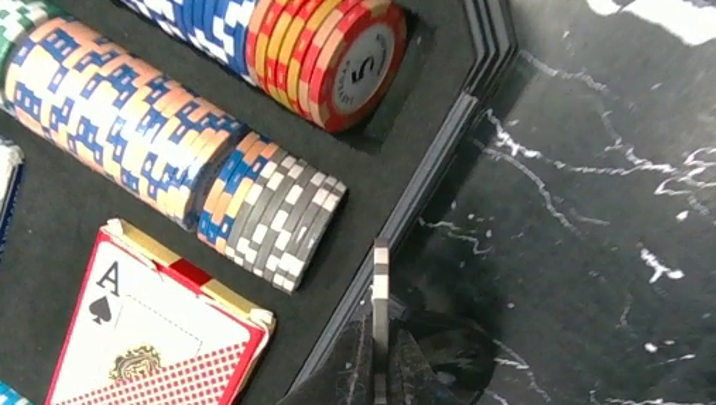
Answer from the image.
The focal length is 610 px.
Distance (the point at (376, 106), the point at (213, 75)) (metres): 0.05
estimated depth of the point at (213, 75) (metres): 0.19
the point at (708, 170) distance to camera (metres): 0.20
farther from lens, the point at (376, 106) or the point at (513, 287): point at (513, 287)
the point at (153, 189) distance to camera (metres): 0.18
